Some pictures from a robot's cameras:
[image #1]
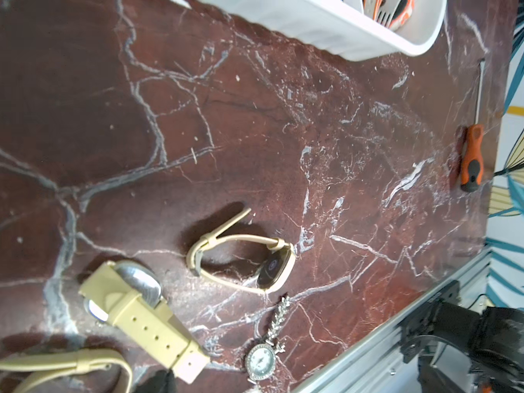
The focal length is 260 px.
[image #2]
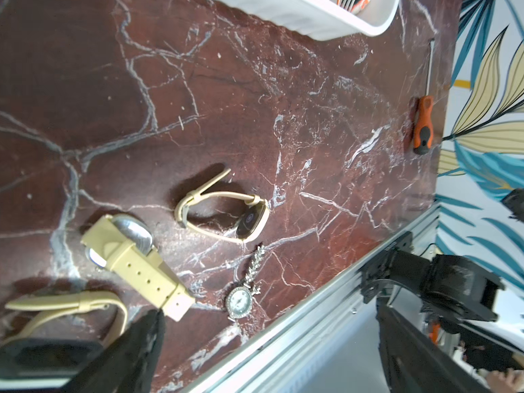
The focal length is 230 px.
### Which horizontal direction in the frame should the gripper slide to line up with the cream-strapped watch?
Left.

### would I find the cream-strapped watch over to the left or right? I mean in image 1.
Left.

